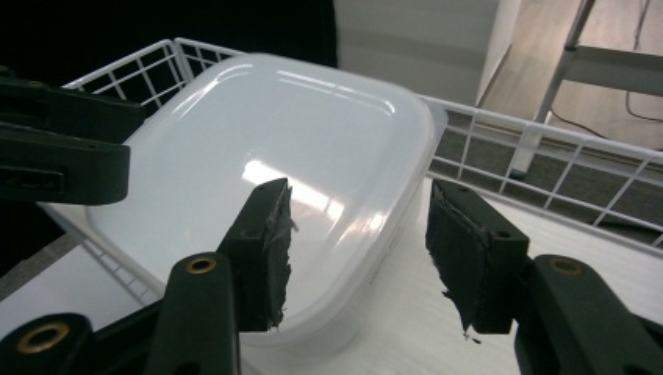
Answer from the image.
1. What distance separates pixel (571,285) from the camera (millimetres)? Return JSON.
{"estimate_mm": 62}
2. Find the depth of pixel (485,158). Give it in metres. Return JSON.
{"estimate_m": 1.548}
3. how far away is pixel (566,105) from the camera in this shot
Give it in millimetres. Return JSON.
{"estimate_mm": 1677}
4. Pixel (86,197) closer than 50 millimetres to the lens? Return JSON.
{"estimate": false}
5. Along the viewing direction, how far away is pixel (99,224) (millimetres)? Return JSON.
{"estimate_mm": 208}
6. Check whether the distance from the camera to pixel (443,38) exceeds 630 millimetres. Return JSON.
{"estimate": true}
